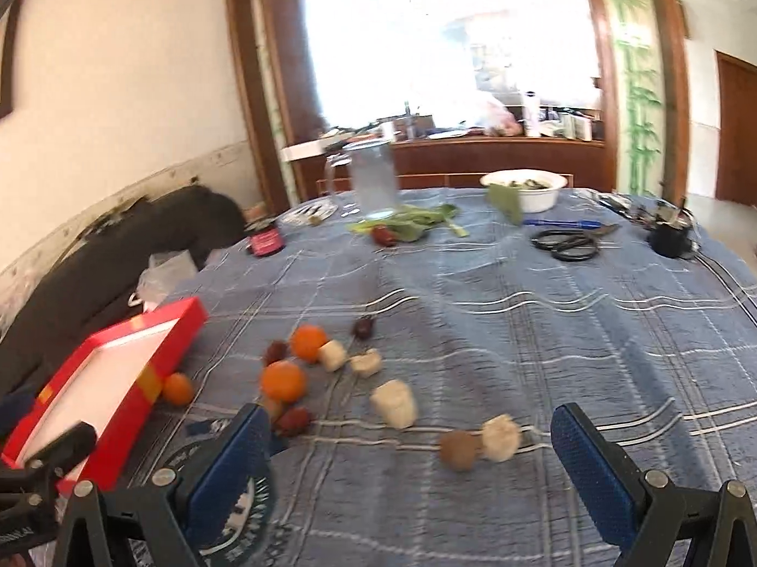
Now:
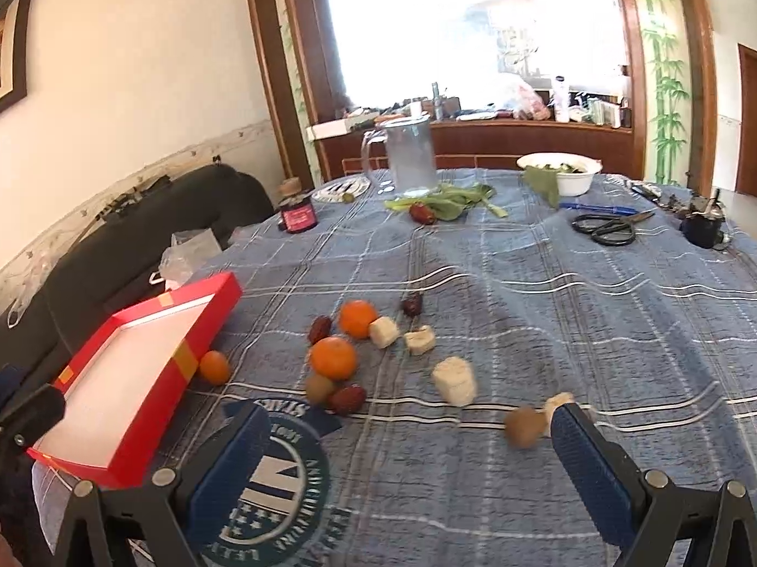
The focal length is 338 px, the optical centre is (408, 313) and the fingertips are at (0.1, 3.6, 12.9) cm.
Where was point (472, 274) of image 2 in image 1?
[423, 297]
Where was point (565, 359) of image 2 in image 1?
[509, 380]
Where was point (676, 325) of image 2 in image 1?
[633, 340]
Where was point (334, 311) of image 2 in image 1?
[290, 335]
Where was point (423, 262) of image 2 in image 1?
[377, 285]
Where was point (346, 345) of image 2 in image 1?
[296, 368]
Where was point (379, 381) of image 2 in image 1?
[326, 404]
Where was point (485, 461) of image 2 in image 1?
[422, 482]
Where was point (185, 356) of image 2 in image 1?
[150, 379]
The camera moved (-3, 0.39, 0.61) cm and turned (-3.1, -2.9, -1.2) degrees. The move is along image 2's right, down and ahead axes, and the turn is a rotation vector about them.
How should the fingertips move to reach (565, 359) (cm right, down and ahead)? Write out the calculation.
Match in image 1: (509, 380)
Lens distortion: too large to triangulate
Estimated depth ≈ 22.0 cm
Right of the camera ≈ 11.1 cm
Down from the camera ≈ 3.3 cm
Offset = (right, down, depth) - fingertips = (11.1, 3.3, 22.0) - (0.1, 3.6, 12.9) = (11.0, -0.3, 9.1) cm
Between the fingers? no
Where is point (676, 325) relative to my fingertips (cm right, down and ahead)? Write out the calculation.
Match in image 1: (633, 340)
Lens distortion: too large to triangulate
Estimated depth ≈ 20.9 cm
Right of the camera ≈ 21.8 cm
Down from the camera ≈ 1.0 cm
Offset = (right, down, depth) - fingertips = (21.8, 1.0, 20.9) - (0.1, 3.6, 12.9) = (21.7, -2.6, 8.0) cm
Between the fingers? no
